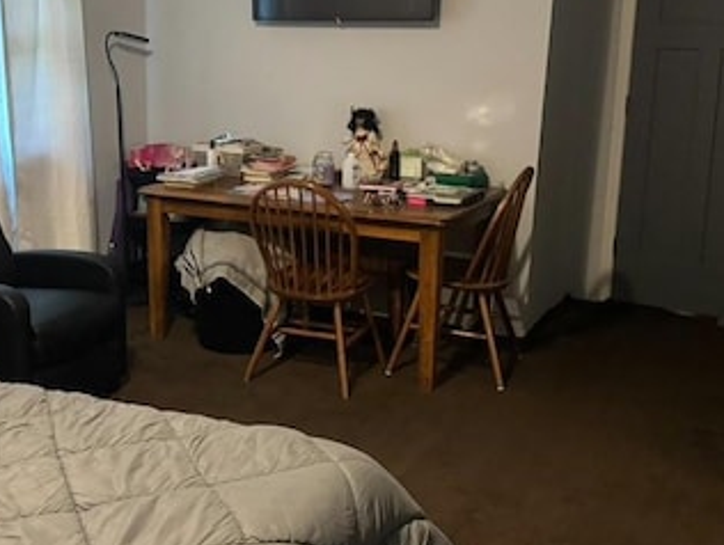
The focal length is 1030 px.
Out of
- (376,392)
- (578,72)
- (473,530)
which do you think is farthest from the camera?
(578,72)

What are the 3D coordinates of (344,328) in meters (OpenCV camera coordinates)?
(-0.08, 0.25, 4.61)

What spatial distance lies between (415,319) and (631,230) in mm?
1604

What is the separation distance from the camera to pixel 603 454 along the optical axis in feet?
12.1

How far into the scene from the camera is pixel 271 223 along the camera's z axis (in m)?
4.23

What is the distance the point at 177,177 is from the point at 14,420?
2.76 metres

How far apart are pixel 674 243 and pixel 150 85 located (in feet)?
9.47

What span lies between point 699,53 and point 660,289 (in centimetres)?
121

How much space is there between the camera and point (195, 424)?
6.82ft

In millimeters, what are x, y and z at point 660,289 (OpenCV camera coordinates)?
(1547, 90, 5541)

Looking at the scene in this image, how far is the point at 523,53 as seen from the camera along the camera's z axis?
4672mm

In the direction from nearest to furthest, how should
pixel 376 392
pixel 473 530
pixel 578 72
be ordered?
pixel 473 530 < pixel 376 392 < pixel 578 72

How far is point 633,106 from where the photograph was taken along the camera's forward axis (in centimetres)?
541

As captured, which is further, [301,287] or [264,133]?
[264,133]

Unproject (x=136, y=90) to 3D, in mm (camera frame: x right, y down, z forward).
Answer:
(-1215, -980, 5418)

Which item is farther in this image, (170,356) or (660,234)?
(660,234)

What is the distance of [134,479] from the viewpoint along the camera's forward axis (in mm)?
1822

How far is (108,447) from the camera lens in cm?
195

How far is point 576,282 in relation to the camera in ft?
18.6

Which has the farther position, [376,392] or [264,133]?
[264,133]

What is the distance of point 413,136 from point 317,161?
0.48 m

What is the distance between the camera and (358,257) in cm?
433

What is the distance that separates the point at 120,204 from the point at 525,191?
2060 millimetres
